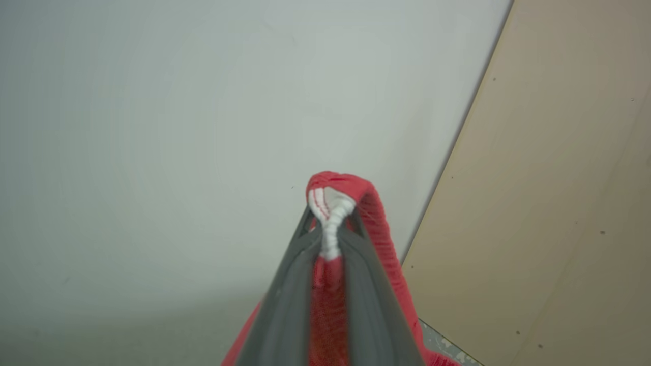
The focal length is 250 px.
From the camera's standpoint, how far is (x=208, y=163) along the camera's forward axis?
0.47 meters

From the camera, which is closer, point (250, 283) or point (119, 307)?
point (119, 307)

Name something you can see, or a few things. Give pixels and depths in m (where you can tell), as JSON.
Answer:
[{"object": "pale wall", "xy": [152, 127], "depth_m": 0.389}, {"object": "beige board", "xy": [560, 177]}]

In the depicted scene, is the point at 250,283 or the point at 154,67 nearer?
the point at 154,67

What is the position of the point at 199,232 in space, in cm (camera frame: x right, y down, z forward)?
(-26.4, 8.0, 50.3)

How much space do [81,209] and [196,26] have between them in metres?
0.33

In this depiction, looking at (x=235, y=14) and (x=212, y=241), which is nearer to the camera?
(x=235, y=14)

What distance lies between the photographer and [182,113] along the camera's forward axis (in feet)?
1.34

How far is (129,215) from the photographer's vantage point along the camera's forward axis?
1.333 feet

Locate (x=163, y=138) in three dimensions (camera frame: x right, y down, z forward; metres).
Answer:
(-0.274, -0.093, 0.404)

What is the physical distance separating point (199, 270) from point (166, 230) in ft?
0.41

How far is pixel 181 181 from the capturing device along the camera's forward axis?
448mm

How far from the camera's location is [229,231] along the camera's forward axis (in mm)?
547

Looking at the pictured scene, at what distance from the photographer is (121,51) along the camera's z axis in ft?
1.08

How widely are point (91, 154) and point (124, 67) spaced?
0.445 feet

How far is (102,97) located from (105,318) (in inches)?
15.17

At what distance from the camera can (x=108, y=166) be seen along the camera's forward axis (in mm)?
364

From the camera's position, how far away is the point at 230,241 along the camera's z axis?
558mm
